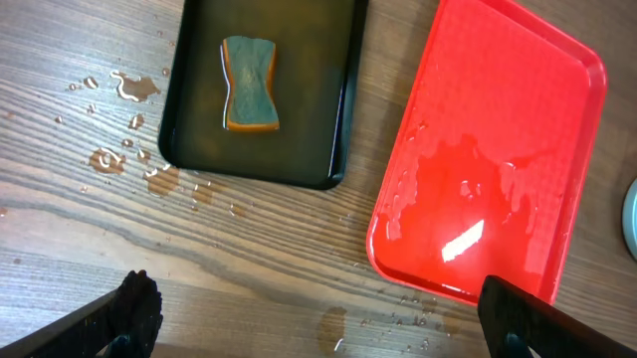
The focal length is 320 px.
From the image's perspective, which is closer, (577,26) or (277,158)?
(277,158)

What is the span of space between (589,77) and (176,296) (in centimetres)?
64.4

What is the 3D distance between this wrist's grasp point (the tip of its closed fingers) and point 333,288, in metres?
0.297

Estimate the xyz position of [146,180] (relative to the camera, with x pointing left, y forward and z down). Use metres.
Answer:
(0.177, 0.330, 0.000)

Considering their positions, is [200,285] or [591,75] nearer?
[200,285]

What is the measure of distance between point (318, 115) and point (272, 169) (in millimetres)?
83

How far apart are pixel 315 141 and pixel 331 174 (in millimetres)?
42

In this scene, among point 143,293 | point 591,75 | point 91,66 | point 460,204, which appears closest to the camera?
point 143,293

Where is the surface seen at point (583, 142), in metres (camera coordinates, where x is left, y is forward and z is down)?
(-0.392, 0.474, -0.056)

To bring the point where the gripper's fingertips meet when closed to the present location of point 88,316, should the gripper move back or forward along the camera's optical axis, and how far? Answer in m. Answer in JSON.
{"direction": "back", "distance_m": 0.027}

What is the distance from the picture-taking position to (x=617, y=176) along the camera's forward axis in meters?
0.499

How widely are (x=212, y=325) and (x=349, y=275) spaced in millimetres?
160

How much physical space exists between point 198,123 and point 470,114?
34.2 cm

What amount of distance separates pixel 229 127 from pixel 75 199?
0.164 metres

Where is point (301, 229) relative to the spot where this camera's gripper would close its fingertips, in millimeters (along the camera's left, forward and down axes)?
(20, 273, 22)

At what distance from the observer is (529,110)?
456 millimetres

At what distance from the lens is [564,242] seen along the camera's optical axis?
1.486 ft

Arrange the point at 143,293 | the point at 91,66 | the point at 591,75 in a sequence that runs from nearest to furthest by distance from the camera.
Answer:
the point at 143,293 < the point at 91,66 < the point at 591,75

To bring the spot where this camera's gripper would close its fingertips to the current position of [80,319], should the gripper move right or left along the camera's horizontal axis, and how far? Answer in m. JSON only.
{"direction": "left", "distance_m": 0.049}

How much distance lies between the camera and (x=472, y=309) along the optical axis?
424 millimetres

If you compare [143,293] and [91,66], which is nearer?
[143,293]

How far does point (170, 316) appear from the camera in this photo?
330mm

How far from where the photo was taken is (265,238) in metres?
0.358

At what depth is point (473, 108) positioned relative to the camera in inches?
16.99

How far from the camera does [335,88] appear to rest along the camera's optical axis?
14.99 inches

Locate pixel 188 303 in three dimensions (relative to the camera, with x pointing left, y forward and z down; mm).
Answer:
(137, 335, 129)

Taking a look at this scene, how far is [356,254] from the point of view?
0.385m
